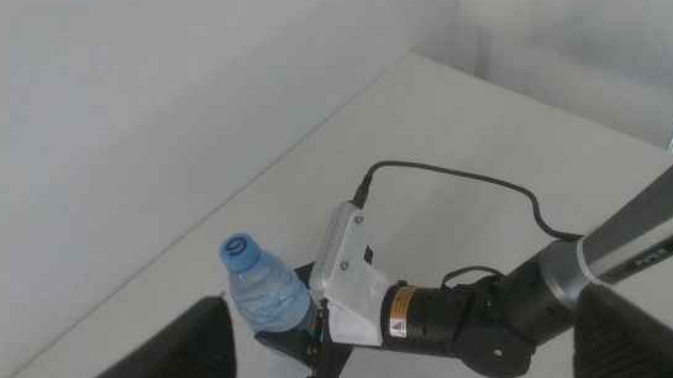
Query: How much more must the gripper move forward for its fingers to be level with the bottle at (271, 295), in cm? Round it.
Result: 32 centimetres.
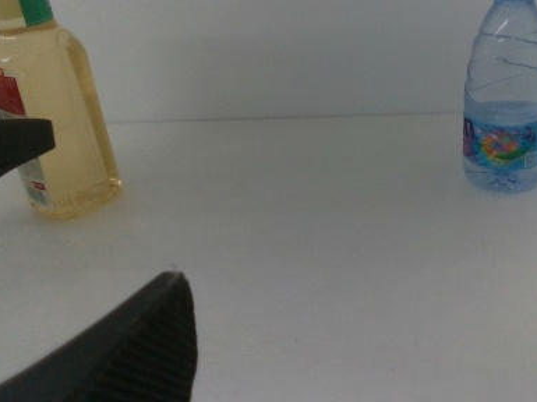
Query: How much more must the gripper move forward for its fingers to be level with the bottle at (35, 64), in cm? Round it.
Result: 33 centimetres.
